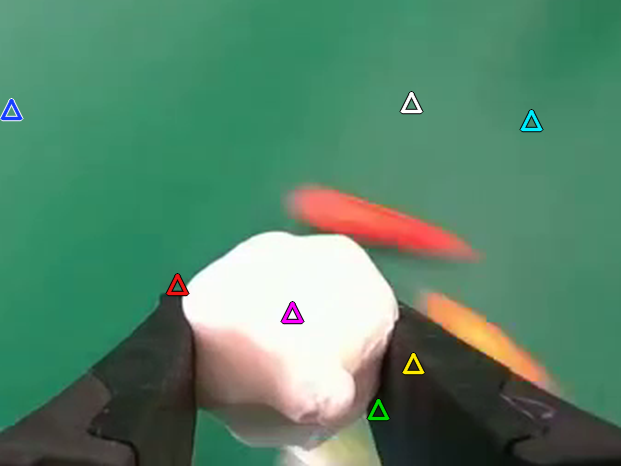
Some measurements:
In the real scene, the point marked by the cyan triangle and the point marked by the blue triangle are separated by 22.2 cm, point to point.
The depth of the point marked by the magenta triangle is 10.6 cm.
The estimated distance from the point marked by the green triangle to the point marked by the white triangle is 19.2 cm.
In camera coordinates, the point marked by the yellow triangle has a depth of 8.3 cm.
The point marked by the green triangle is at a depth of 9.6 cm.
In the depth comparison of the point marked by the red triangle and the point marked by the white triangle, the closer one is the point marked by the red triangle.
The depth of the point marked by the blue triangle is 23.3 cm.
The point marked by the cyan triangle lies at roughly 27.2 cm from the camera.
